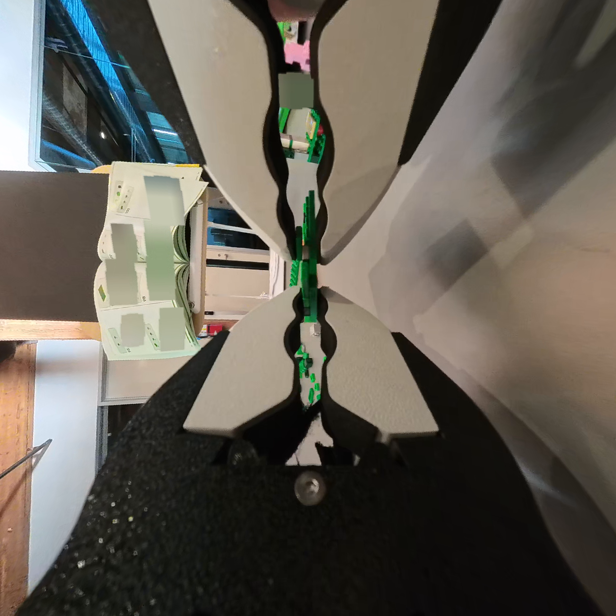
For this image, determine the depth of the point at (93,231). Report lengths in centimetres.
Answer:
about 49.3 centimetres
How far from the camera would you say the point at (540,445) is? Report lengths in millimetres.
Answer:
about 84 millimetres
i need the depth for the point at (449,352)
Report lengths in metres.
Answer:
about 0.120 metres
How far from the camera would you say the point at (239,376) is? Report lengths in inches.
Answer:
about 3.1 inches
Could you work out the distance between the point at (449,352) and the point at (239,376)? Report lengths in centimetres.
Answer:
about 9.6 centimetres
